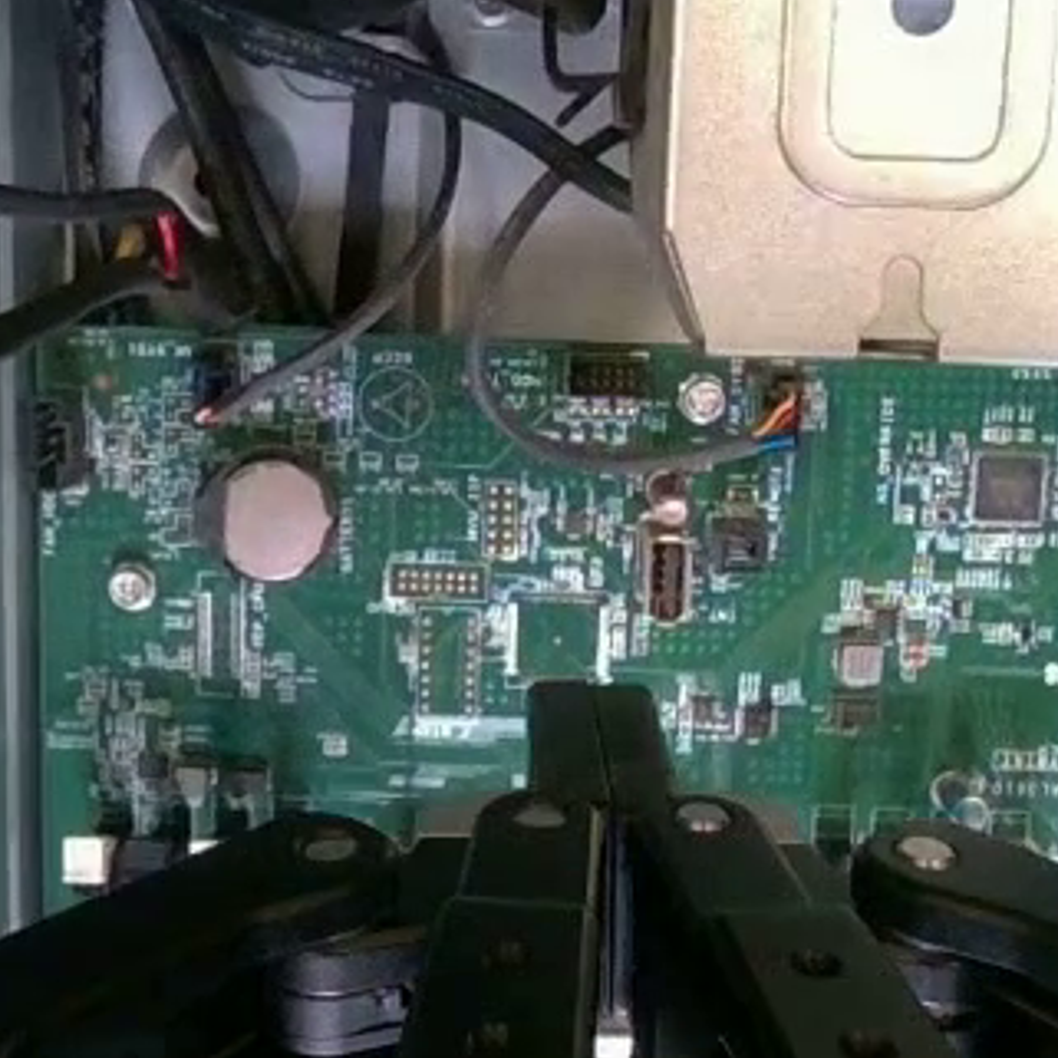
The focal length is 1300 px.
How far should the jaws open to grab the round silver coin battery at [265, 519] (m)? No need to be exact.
0.02 m.
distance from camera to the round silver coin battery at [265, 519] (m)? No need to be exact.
0.21 m.
